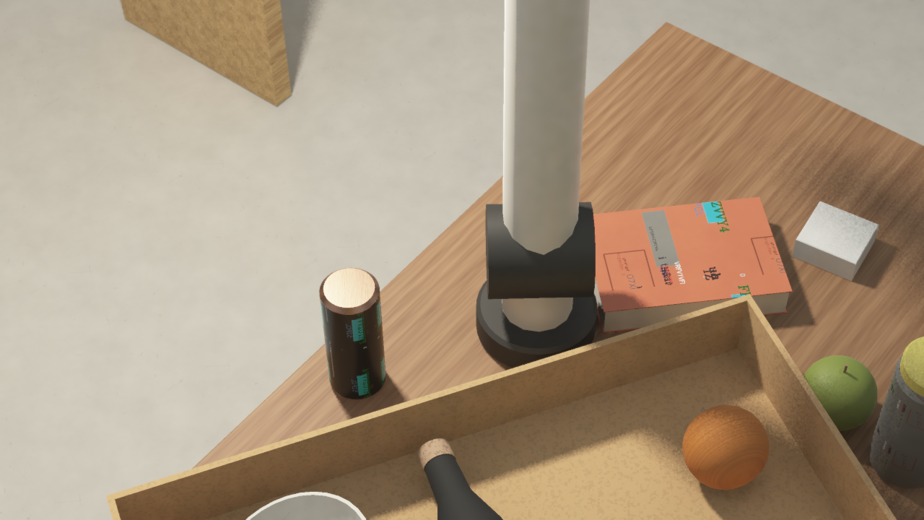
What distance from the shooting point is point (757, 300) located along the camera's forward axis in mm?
1526

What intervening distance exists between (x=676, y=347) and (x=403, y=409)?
0.27m

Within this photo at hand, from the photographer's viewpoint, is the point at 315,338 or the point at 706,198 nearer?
the point at 706,198

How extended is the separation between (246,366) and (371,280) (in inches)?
37.58

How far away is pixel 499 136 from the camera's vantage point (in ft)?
8.60

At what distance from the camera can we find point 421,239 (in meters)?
2.47

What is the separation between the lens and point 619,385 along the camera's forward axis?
4.867ft

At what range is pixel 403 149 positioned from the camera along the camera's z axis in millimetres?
2602

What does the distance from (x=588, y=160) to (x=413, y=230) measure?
2.735 ft

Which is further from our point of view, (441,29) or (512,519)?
(441,29)

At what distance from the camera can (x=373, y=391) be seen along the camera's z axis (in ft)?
4.84

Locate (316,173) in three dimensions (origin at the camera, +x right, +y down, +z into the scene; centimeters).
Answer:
(-23.4, -13.9, 256.8)

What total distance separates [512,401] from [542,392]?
0.03 m

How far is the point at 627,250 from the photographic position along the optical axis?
5.100ft

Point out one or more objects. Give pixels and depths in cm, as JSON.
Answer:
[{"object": "can", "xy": [353, 332], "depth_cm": 140.1}]

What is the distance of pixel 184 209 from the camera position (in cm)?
251.9

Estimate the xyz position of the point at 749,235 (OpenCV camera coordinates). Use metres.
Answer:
(0.283, -0.024, 1.566)

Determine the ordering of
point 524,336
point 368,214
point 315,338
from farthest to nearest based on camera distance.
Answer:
point 368,214
point 315,338
point 524,336
